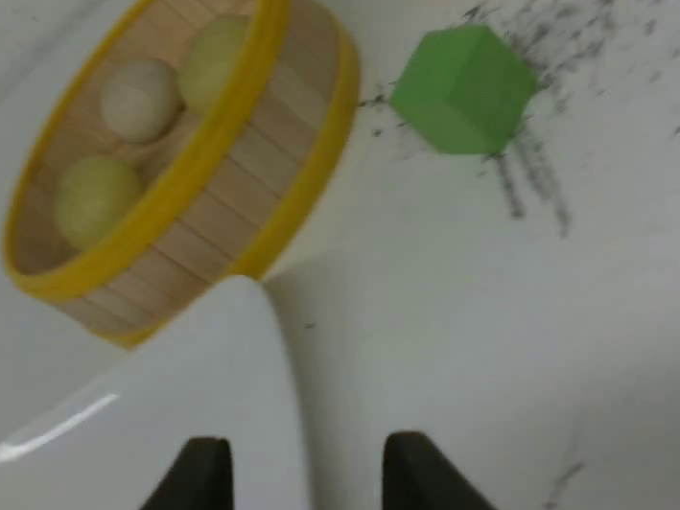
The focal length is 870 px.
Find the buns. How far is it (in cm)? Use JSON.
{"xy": [138, 100], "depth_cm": 49.4}
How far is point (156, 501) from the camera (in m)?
0.096
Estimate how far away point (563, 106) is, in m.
0.315
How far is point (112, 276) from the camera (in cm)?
39.8
